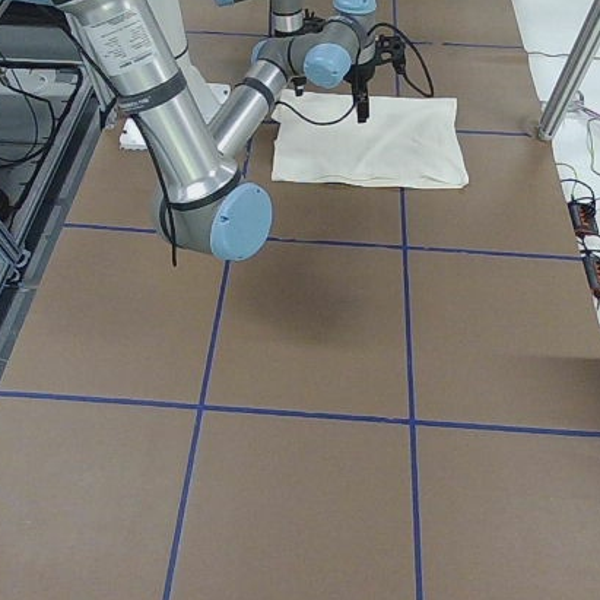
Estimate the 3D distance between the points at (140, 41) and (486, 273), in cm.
86.2
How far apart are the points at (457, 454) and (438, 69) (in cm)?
112.9
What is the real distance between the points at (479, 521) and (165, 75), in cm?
85.4
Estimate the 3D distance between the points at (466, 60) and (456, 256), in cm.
73.7
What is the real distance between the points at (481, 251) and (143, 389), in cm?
78.2
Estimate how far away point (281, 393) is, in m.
1.03
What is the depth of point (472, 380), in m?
1.05
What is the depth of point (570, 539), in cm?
89.1
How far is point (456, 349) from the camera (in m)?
1.09
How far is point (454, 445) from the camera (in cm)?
97.9
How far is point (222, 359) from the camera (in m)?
1.07
